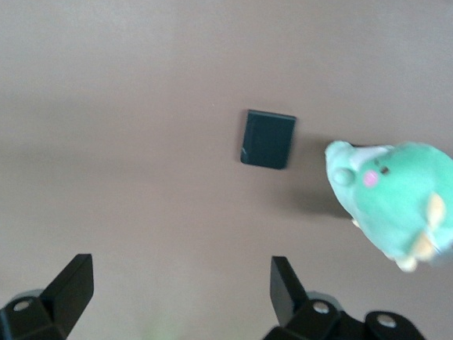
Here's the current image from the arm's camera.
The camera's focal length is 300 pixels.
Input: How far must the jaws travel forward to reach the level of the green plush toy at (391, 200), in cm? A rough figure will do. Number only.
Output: 13
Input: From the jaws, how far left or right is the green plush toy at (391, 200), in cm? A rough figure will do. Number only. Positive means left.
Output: -20
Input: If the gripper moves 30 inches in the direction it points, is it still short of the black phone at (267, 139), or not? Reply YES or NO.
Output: NO
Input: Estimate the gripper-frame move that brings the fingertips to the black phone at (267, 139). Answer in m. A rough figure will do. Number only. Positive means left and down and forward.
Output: [-0.11, -0.05, 0.31]
